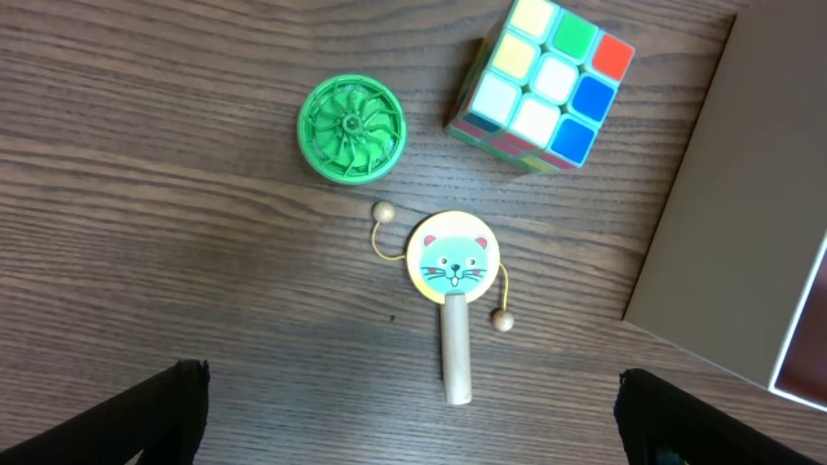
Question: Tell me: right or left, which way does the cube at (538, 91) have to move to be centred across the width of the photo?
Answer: left

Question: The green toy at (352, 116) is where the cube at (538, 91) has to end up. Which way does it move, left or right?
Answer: left

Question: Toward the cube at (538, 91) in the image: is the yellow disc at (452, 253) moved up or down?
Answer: up

